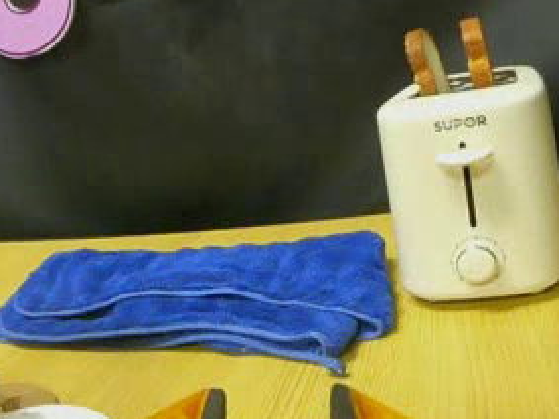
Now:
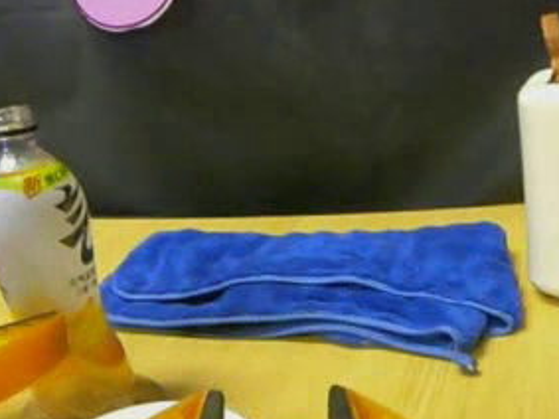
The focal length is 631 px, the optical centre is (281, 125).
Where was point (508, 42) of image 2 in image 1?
[388, 55]
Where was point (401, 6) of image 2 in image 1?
[285, 26]
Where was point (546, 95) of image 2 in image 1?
[403, 110]
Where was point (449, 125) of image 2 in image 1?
[331, 139]
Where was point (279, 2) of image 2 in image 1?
[168, 26]
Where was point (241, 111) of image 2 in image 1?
[137, 133]
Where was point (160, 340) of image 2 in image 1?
[59, 354]
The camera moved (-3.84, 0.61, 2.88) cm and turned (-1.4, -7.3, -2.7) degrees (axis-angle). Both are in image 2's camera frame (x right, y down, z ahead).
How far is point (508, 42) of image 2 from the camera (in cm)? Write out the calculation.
In image 1: (388, 55)
Lens distortion: too large to triangulate
Estimated depth ≈ 71.8 cm
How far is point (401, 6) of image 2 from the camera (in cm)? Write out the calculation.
In image 1: (285, 26)
Lens distortion: too large to triangulate
Estimated depth ≈ 77.9 cm
